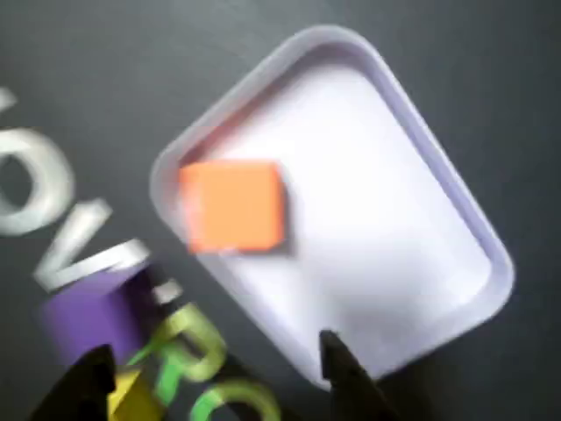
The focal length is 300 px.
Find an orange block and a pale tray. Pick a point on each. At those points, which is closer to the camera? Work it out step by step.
Orange block: at (234, 205), depth ≈ 8.6 cm
Pale tray: at (387, 229), depth ≈ 10.9 cm
Comparison: 8.6 < 10.9
Closer: orange block
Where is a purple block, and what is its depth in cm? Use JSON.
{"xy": [92, 311], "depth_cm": 9.7}
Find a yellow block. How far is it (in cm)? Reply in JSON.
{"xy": [137, 398], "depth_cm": 12.6}
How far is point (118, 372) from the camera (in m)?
0.135
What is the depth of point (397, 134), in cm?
9.9
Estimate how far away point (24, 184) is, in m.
0.113
